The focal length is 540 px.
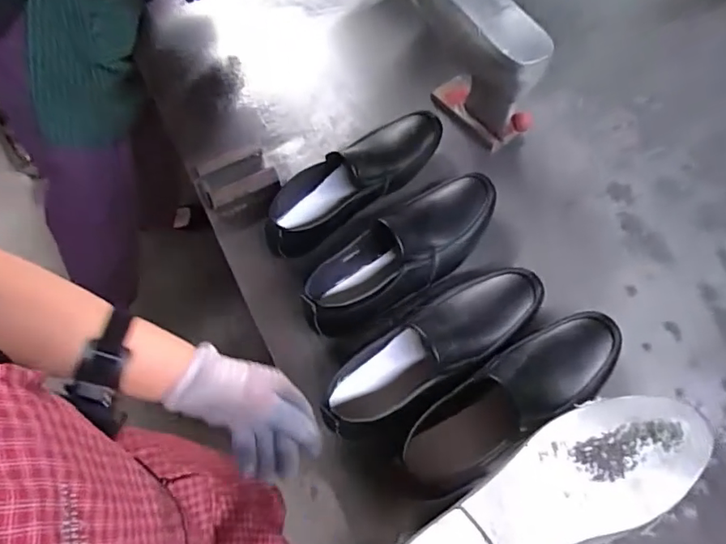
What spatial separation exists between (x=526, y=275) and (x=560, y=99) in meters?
0.327

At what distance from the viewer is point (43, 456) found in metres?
0.273

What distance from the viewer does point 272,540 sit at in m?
0.720

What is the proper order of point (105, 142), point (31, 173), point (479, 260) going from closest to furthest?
point (479, 260) < point (105, 142) < point (31, 173)

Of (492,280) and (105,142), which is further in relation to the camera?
(105,142)

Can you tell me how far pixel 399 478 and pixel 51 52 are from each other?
32.12 inches

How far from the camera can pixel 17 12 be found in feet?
2.586

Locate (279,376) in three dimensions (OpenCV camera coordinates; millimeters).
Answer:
(-76, 95, 490)

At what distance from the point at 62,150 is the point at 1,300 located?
27.64 inches

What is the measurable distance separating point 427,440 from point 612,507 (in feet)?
0.766

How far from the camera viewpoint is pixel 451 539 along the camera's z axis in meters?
0.429

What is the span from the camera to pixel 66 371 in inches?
16.92

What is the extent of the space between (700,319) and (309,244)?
0.499 m

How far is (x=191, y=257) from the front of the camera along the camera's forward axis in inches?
64.67

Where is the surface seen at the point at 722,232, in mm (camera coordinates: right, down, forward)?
(475, -52, 745)

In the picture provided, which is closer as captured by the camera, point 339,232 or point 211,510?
point 211,510

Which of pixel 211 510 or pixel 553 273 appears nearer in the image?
pixel 211 510

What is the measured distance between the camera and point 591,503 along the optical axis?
427 mm

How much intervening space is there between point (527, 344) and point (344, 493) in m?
0.262

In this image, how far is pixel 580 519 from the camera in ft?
1.391

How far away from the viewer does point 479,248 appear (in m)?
0.725

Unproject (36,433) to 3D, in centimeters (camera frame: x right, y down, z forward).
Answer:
(-17.2, 8.5, 27.7)

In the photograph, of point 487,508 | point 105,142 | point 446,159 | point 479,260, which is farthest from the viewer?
point 105,142
